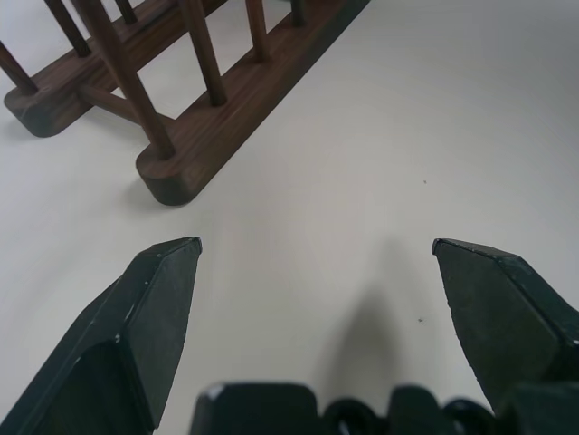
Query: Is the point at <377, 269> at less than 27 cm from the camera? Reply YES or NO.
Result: YES
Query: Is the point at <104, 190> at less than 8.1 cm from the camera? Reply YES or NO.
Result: NO
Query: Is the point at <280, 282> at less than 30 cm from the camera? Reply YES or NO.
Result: YES
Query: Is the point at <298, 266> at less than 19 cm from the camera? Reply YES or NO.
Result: YES
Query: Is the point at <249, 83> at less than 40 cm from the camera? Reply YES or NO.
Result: YES
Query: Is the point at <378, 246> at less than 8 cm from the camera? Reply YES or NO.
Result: NO
